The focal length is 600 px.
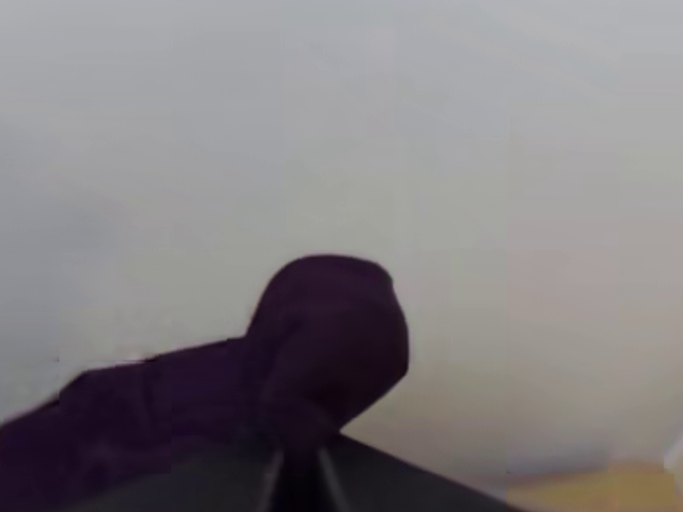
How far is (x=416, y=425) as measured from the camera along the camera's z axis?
70.8 cm

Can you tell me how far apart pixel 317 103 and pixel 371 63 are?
0.170ft

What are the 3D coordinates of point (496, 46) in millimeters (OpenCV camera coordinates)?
(130, -173, 467)

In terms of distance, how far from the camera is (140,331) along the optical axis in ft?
1.70

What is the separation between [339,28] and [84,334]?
33.8 centimetres

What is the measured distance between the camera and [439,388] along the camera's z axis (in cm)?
68.4

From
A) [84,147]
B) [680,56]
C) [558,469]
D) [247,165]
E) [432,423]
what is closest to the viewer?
[84,147]

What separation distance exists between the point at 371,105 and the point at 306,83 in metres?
0.06

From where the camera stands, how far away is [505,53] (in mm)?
473

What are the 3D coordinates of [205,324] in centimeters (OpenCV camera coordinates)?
(-12.4, 6.2, 53.6)

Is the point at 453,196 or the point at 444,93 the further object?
the point at 453,196

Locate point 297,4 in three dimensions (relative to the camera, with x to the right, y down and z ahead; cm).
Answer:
(-2.9, -17.9, 40.1)

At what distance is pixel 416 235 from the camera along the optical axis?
0.55 metres

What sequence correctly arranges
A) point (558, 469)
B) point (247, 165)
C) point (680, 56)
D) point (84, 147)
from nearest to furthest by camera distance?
point (84, 147)
point (247, 165)
point (680, 56)
point (558, 469)

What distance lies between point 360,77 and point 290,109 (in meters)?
0.06

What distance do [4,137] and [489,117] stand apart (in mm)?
391

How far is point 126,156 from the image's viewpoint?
16.68 inches

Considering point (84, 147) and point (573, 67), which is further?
point (573, 67)

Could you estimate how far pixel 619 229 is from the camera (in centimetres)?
63.5

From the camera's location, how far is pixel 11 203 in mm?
410

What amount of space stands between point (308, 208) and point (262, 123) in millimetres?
88

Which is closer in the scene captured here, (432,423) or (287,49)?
(287,49)

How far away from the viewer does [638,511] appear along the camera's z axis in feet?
2.39
